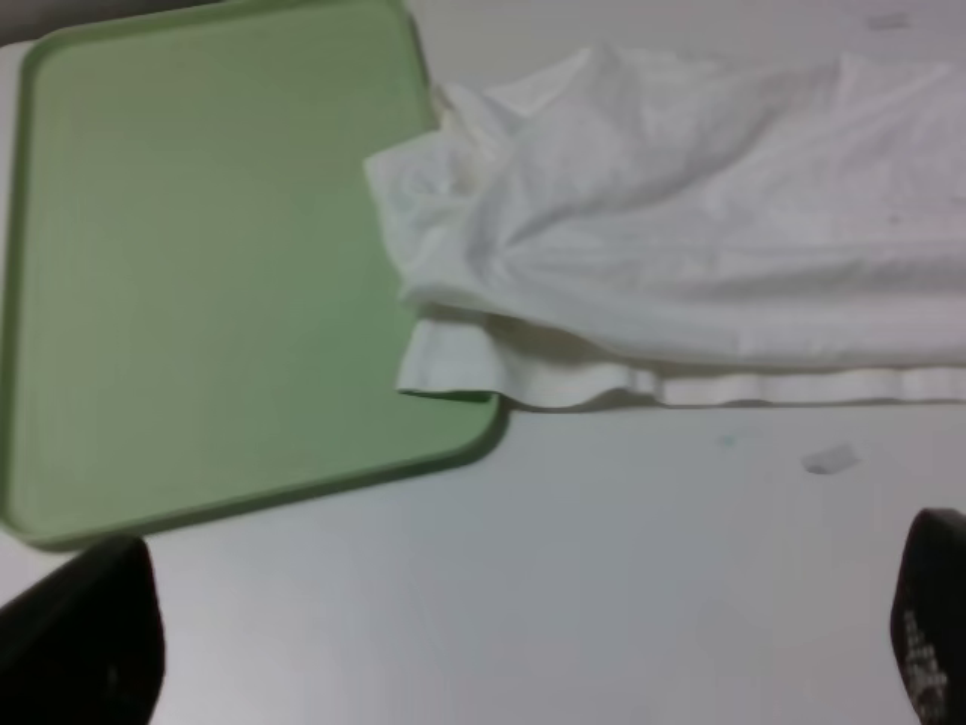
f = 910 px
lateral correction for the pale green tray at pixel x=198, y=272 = left
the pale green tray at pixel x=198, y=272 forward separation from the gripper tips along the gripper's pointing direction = 39 cm
